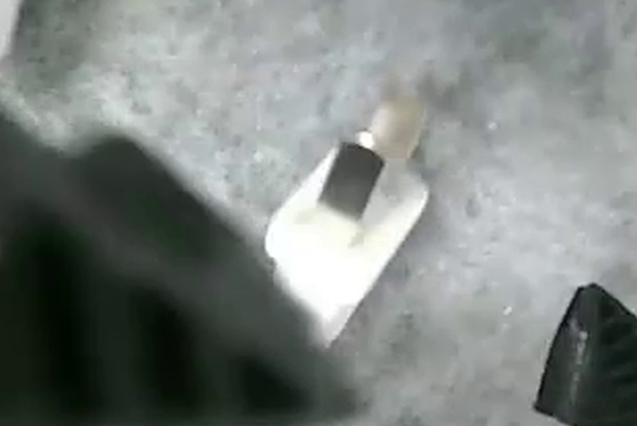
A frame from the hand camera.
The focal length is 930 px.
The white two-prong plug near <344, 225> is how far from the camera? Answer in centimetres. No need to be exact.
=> 13 cm
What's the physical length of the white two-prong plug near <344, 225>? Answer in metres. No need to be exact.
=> 0.03 m
